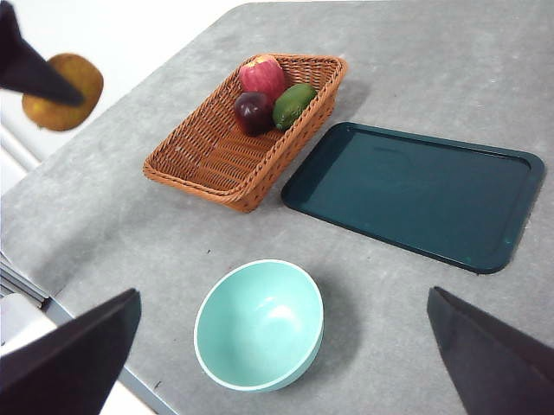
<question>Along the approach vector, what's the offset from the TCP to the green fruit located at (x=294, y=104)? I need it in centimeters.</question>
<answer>about 44.5 centimeters</answer>
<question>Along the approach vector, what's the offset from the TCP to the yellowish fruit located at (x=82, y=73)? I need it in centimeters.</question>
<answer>about 22.1 centimeters</answer>
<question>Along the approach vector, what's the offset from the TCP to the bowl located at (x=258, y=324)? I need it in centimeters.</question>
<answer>about 21.5 centimeters</answer>
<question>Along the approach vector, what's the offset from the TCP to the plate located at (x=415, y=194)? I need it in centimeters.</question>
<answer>about 31.3 centimeters</answer>
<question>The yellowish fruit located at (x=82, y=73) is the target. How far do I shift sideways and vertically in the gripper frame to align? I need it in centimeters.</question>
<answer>left: 15.9 centimeters, up: 5.9 centimeters</answer>
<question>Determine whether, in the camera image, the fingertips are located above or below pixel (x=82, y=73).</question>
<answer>below</answer>
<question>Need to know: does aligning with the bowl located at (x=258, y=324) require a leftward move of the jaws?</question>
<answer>yep</answer>
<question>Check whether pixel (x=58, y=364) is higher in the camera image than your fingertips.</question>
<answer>nope</answer>
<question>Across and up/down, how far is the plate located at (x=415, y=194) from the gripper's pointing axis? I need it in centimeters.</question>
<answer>right: 14.9 centimeters, down: 7.6 centimeters</answer>
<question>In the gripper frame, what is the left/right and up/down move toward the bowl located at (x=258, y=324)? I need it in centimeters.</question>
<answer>left: 2.6 centimeters, down: 17.8 centimeters</answer>
